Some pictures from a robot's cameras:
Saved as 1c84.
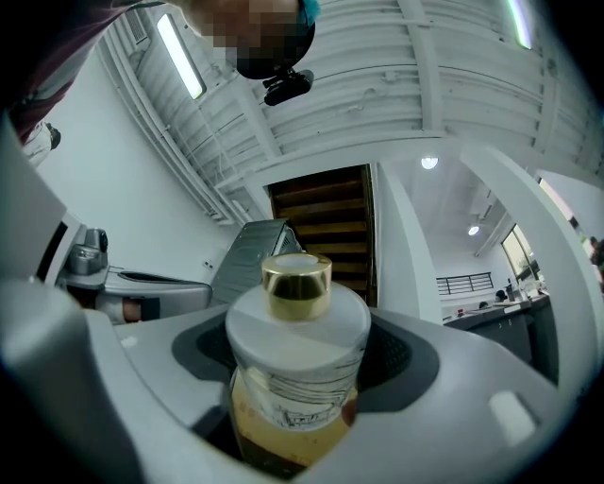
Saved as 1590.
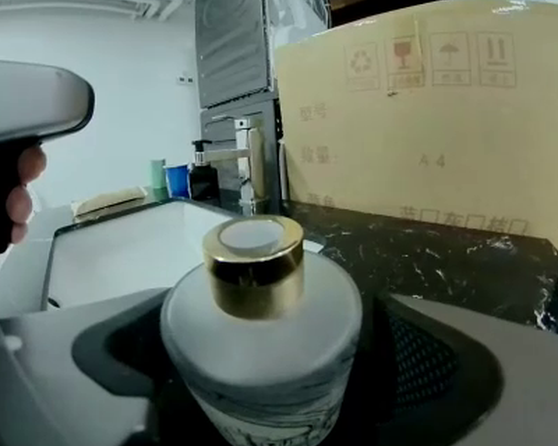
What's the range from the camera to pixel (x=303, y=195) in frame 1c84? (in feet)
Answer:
5.8 ft
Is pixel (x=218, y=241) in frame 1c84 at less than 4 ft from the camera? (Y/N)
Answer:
N
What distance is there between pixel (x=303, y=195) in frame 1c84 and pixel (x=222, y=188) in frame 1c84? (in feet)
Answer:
3.9 ft
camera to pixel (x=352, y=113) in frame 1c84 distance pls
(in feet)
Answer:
3.6 ft
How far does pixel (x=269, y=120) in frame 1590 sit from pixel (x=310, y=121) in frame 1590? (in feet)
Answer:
1.3 ft
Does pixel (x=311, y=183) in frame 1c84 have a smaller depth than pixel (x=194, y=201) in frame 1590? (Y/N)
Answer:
N
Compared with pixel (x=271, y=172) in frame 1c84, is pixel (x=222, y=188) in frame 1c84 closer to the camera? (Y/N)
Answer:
N
